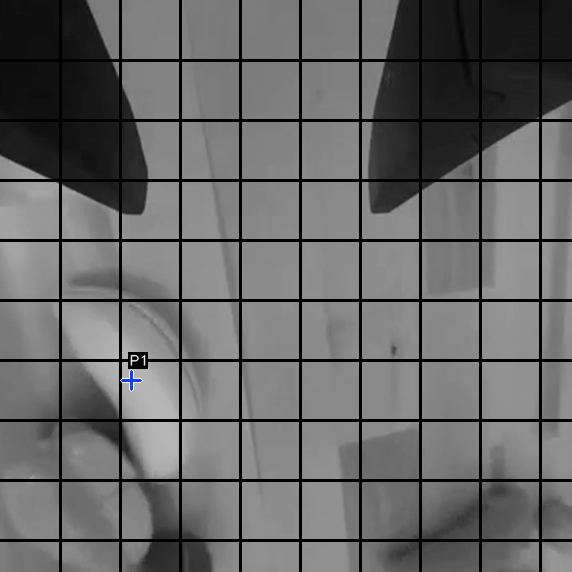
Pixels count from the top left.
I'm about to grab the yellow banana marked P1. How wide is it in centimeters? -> Looks like 3.7 cm.
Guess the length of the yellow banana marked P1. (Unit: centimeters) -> Around 8.3 cm long.
